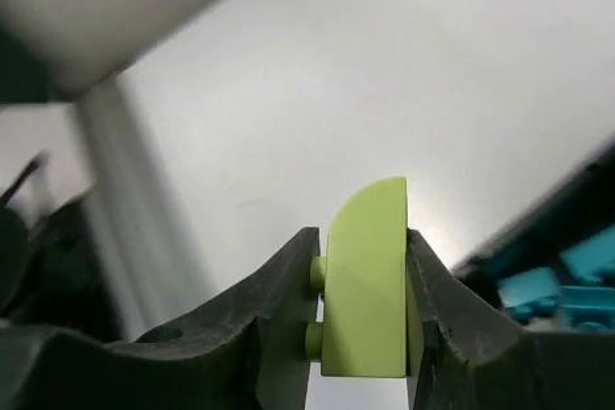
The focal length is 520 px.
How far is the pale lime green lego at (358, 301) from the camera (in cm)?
12.4
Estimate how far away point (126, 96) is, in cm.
58.4
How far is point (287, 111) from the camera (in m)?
0.499
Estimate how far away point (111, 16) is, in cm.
61.1
